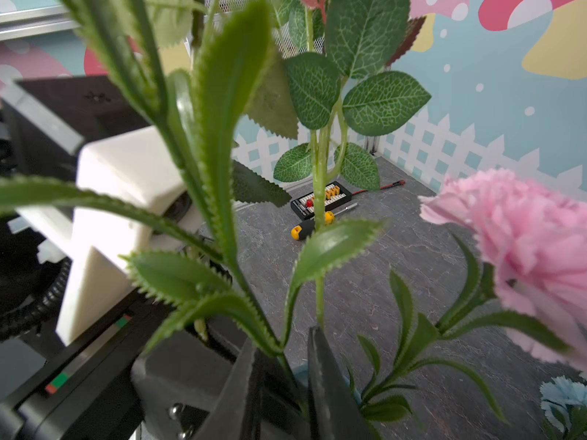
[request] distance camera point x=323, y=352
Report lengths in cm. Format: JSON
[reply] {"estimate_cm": 8.6}
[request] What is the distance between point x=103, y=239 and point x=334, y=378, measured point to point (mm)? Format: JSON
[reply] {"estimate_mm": 74}
